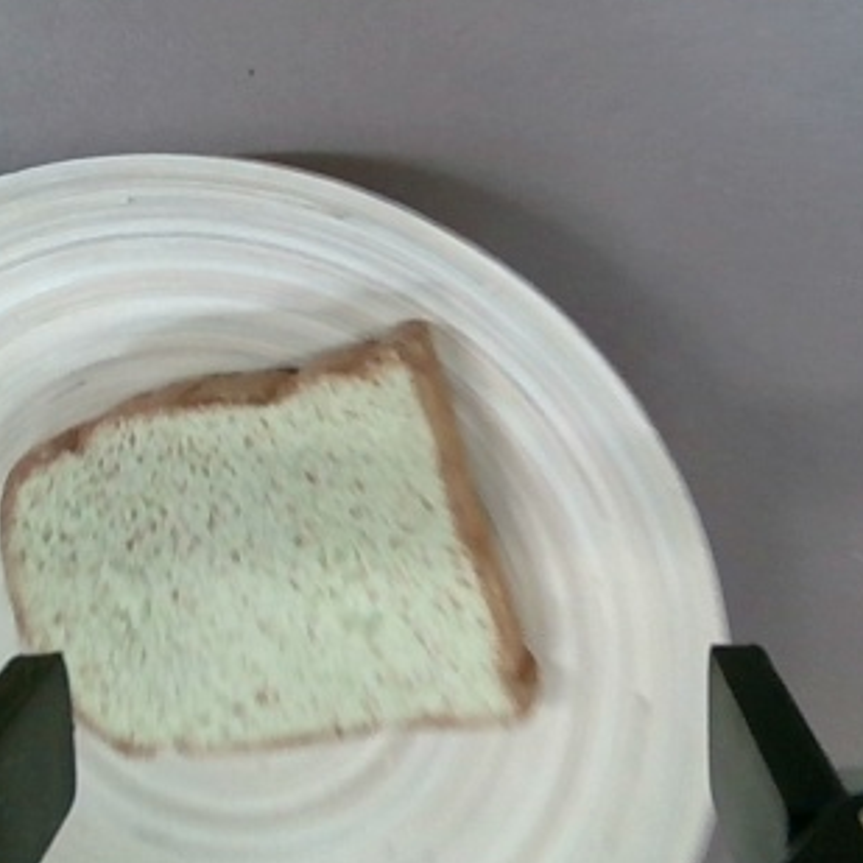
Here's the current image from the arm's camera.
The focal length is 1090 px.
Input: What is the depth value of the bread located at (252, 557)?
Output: ~30.3 cm
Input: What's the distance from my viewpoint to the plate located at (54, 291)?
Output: ~29.5 cm
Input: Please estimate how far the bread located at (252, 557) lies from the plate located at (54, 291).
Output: ~9.2 cm
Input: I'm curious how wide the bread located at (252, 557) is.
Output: ~14.2 cm
